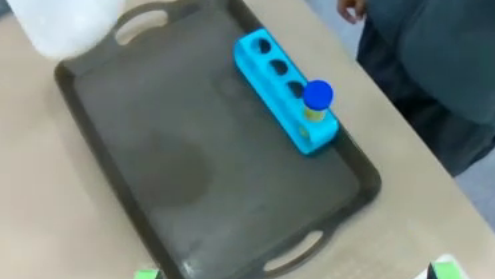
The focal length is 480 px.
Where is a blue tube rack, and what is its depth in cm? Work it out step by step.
Pixel: (268, 70)
Endpoints: (245, 36), (324, 143)
Apparent size = sqrt((324 - 245)**2 + (143 - 36)**2) = 133 px
Physical size ~ 17.3 cm
Distance = focal length * physical size / apparent size = 480 * 17.3 / 133 = 62.4 cm
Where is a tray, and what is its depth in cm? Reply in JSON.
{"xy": [218, 194], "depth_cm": 59.0}
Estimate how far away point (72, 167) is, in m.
0.585
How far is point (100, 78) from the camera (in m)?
0.635
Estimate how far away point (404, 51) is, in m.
0.699
